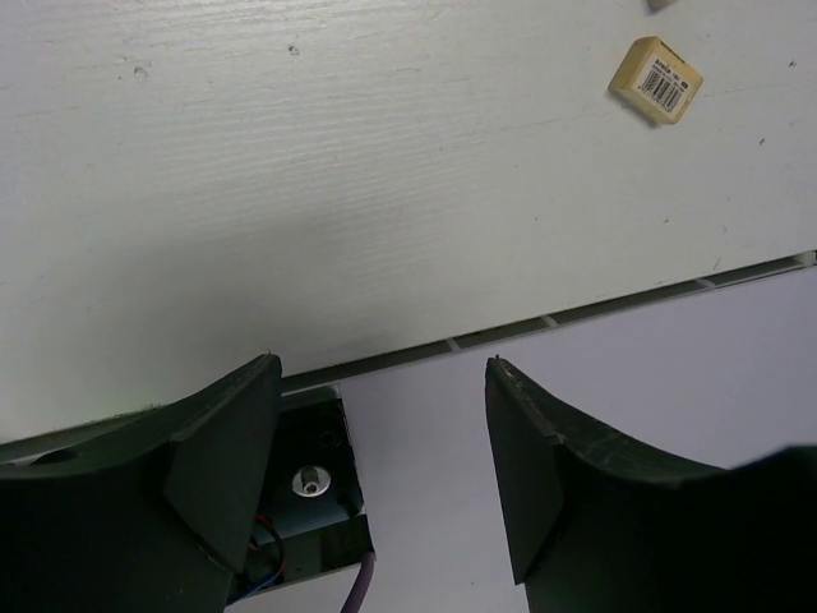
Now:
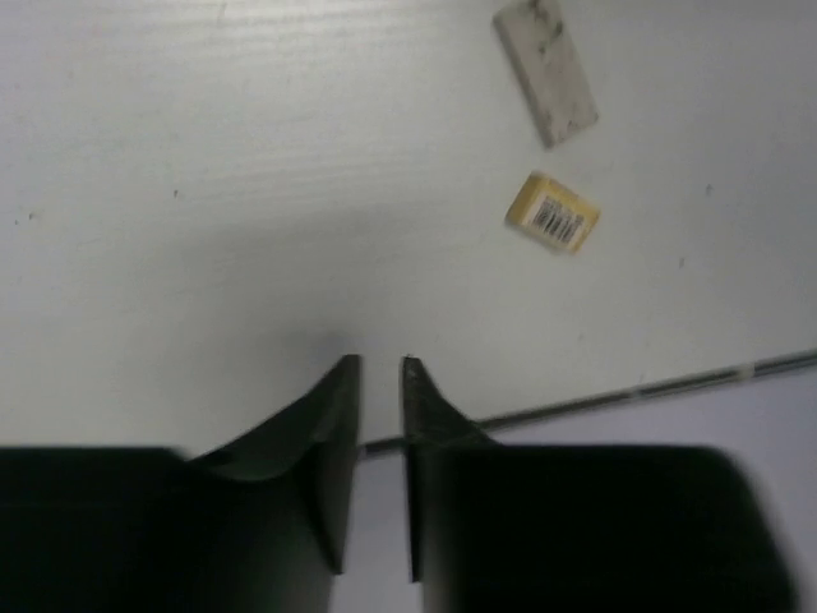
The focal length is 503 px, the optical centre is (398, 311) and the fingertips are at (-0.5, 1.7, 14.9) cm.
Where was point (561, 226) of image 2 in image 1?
[667, 92]
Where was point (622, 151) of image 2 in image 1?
[722, 16]
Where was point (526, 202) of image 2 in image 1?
[636, 65]
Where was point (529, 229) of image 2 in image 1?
[634, 96]
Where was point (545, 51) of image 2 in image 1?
out of view
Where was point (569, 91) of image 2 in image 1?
out of view
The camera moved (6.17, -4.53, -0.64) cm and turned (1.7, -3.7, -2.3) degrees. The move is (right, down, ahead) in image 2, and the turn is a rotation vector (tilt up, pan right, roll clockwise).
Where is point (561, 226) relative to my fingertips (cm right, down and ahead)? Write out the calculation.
Same point in image 1: (667, 92)
Lens distortion: small
With the camera's turn undone = (667, 92) rotated by (-1.7, 3.7, 2.3) degrees = (715, 113)
Shift in x = 715 - 561 = 154 px
Pixels from centre = 715 - 398 = 317 px
Depth = (focal length · move right - pixels from centre · move ahead) / shift = (503 · 6.17 - 317 · (-0.64)) / 154 = (3103.51 - (-202.88)) / 154 = 3306.39 / 154 = 21.5 cm
Right of the camera = (x - centre x) · depth / focal length = (561 - 398) · 21.5 / 503 = 7.0 cm
Down from the camera = (y - centre y) · depth / focal length = (226 - 311) · 21.5 / 503 = -3.6 cm
From the fingertips = (right, down, depth) - fingertips = (7.0, -3.6, 21.5) - (-0.5, 1.7, 14.9) = (7.5, -5.3, 6.6) cm
Between the fingers? no
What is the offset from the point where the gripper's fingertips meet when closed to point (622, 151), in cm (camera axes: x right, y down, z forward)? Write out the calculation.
Same point in image 1: (722, 16)
Lens distortion: small
With the camera's turn undone = (722, 16) rotated by (-1.7, 3.7, 2.3) degrees = (776, 37)
Shift in x = 776 - 622 = 154 px
Pixels from centre = 776 - 398 = 378 px
Depth = (focal length · move right - pixels from centre · move ahead) / shift = (503 · 6.17 - 378 · (-0.64)) / 154 = (3103.51 - (-241.92)) / 154 = 3345.43 / 154 = 21.7 cm
Right of the camera = (x - centre x) · depth / focal length = (622 - 398) · 21.7 / 503 = 9.7 cm
Down from the camera = (y - centre y) · depth / focal length = (151 - 311) · 21.7 / 503 = -6.9 cm
From the fingertips = (right, down, depth) - fingertips = (9.7, -6.9, 21.7) - (-0.5, 1.7, 14.9) = (10.2, -8.6, 6.8) cm
Between the fingers? no
